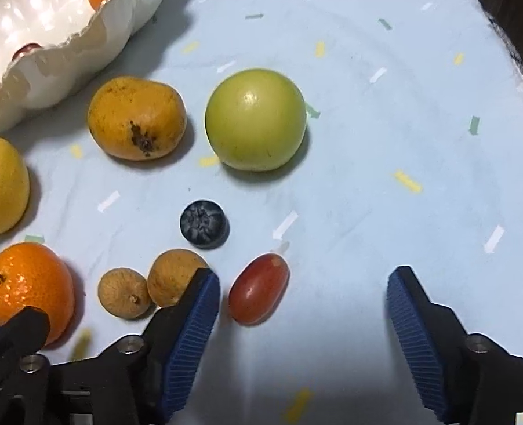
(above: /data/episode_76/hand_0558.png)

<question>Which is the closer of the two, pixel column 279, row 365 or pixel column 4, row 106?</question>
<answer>Pixel column 279, row 365.</answer>
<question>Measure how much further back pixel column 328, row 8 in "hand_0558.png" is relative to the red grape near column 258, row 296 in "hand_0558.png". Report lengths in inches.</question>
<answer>4.3 inches.</answer>
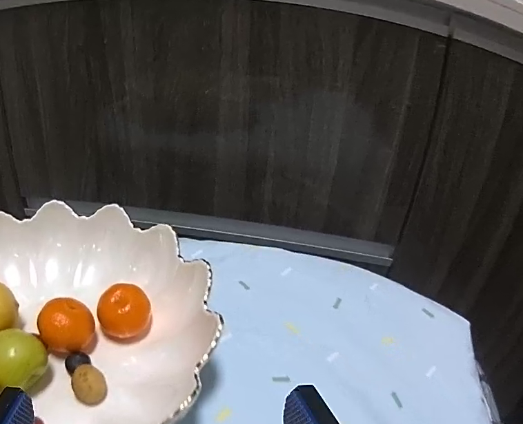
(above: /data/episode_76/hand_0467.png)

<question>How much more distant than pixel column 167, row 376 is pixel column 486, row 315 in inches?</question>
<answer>14.5 inches.</answer>
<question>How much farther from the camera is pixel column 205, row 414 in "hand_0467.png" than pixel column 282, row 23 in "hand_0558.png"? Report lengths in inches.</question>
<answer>1.9 inches.</answer>
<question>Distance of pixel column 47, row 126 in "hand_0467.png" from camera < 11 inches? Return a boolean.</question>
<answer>False</answer>
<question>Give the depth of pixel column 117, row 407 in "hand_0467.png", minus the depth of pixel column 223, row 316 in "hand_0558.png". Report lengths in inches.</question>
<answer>5.0 inches.</answer>
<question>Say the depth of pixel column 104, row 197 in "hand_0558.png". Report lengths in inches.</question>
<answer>7.1 inches.</answer>
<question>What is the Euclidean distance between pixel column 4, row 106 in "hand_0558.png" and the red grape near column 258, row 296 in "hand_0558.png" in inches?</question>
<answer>7.4 inches.</answer>
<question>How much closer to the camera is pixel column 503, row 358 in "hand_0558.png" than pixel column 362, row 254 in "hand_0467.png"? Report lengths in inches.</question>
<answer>21.6 inches.</answer>
